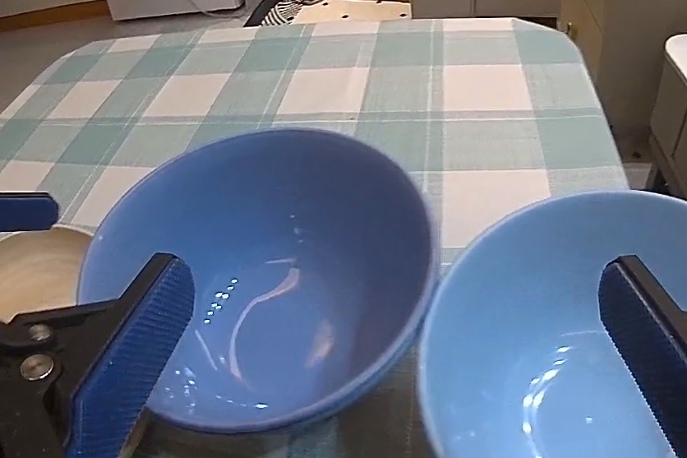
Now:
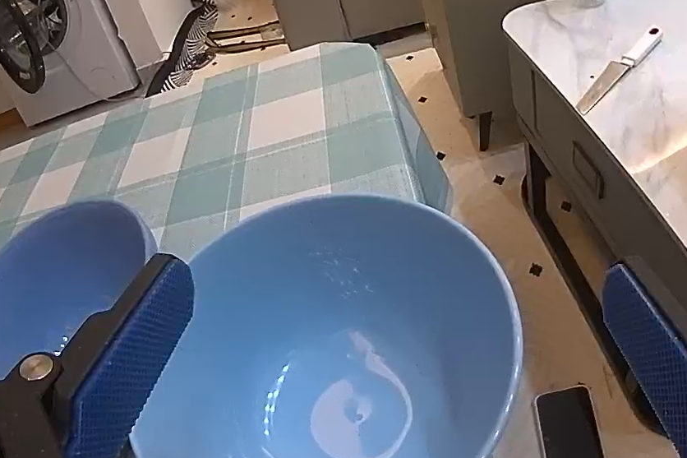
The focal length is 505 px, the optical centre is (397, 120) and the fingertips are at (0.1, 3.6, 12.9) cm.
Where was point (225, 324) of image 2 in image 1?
[507, 295]
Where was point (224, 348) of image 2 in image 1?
[499, 317]
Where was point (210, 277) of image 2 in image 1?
[512, 246]
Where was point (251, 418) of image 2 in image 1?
[516, 398]
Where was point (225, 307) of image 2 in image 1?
[514, 279]
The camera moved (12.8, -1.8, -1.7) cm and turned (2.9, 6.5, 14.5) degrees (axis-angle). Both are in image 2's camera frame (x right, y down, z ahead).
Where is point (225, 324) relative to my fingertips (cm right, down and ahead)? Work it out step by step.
In image 1: (507, 295)
Lens distortion: too large to triangulate
Depth ≈ 22.6 cm
Right of the camera ≈ -8.5 cm
Down from the camera ≈ 10.1 cm
Offset = (right, down, depth) - fingertips = (-8.5, 10.1, 22.6) - (0.1, 3.6, 12.9) = (-8.6, 6.5, 9.7) cm
If I closed now, would that point be between the fingertips? no
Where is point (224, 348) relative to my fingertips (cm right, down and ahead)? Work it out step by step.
In image 1: (499, 317)
Lens distortion: too large to triangulate
Depth ≈ 22.0 cm
Right of the camera ≈ -8.5 cm
Down from the camera ≈ 11.2 cm
Offset = (right, down, depth) - fingertips = (-8.5, 11.2, 22.0) - (0.1, 3.6, 12.9) = (-8.6, 7.6, 9.1) cm
If I closed now, would that point be between the fingertips? no
